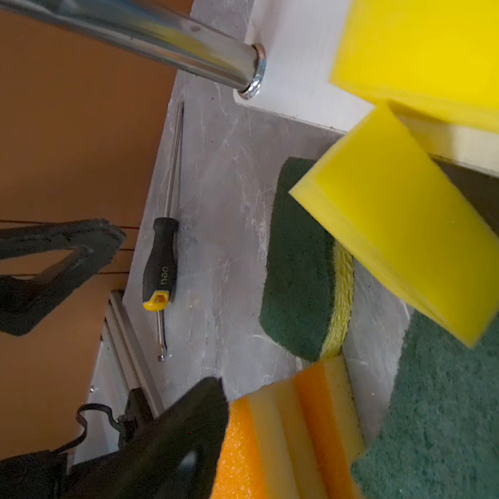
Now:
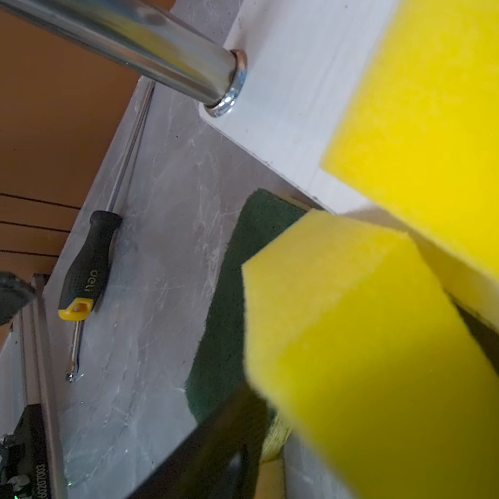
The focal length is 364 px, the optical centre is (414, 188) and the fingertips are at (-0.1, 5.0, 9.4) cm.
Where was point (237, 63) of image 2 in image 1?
[258, 53]
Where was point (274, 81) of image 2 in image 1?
[288, 59]
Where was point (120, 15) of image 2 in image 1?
[169, 28]
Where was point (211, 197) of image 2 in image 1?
[251, 182]
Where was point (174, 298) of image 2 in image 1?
[235, 269]
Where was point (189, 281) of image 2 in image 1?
[246, 252]
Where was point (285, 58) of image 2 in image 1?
[293, 40]
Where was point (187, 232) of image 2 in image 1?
[236, 215]
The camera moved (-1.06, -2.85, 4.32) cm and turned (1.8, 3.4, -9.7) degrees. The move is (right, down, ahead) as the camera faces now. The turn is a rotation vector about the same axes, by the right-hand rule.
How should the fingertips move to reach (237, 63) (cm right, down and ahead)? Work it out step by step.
Same point in image 1: (258, 53)
Lens distortion: small, but non-square pixels can throw off triangulation
Depth by eye ≈ 16.0 cm
Right of the camera ≈ -7.7 cm
Down from the camera ≈ -5.1 cm
Offset = (right, down, depth) - fingertips = (-7.7, -5.1, 16.0) - (-0.1, 5.0, 9.4) = (-7.6, -10.1, 6.6) cm
Between the fingers? no
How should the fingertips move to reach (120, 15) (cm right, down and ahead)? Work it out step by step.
Same point in image 1: (169, 28)
Lens distortion: small
Corrected for the turn = (169, 28) rotated by (-1.8, -3.4, 9.7) degrees = (171, -6)
Shift in x = 171 - 120 = 51 px
Pixels from centre = 171 - 414 = -243 px
Depth = (focal length * move right - pixels from centre * move ahead) / shift = (364 * (-1.06) - (-243) * 4.32) / 51 = (-385.84 - (-1049.76)) / 51 = 663.92 / 51 = 13.0 cm
Right of the camera ≈ -10.5 cm
Down from the camera ≈ -5.8 cm
Offset = (right, down, depth) - fingertips = (-10.5, -5.8, 13.0) - (-0.1, 5.0, 9.4) = (-10.4, -10.8, 3.6) cm
Between the fingers? no
